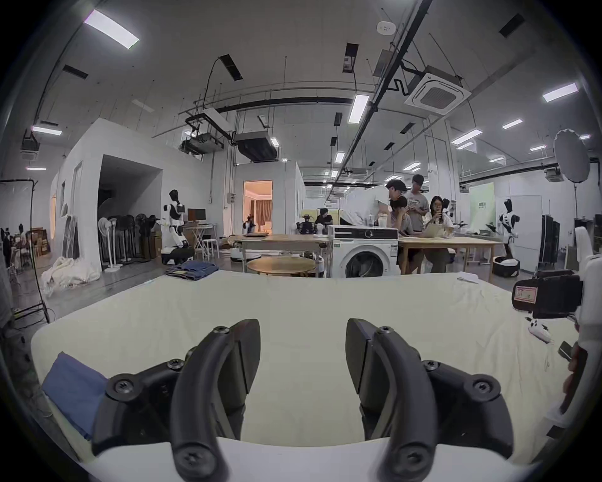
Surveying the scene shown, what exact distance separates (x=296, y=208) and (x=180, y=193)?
157.60 inches

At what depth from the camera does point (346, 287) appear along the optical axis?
84.6 cm

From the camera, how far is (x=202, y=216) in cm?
510.0

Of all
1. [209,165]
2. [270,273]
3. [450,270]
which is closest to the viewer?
[270,273]

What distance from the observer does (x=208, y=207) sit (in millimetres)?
5653

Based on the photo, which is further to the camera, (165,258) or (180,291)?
(165,258)

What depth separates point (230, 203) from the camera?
610.2 cm

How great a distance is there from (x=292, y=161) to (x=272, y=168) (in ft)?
2.522

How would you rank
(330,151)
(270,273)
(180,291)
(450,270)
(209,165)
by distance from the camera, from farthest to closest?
(330,151), (209,165), (450,270), (270,273), (180,291)

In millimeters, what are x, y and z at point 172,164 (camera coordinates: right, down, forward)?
(-3649, -2178, 3969)

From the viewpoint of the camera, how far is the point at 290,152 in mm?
8242

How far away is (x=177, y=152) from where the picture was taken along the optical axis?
13.398 ft

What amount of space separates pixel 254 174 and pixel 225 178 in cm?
110.3

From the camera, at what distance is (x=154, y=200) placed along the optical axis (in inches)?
145.38

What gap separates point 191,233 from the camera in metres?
4.043

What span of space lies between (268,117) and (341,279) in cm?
693.7

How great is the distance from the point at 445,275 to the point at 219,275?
1.425m

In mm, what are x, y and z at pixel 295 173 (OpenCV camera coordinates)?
(-206, -2444, 6273)

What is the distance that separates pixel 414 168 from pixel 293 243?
777.6cm

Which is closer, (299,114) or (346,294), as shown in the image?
(346,294)

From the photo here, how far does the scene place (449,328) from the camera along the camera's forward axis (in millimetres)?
395

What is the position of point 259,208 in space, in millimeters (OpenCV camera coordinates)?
(-1569, -1246, 6692)

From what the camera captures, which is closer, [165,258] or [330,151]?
[165,258]
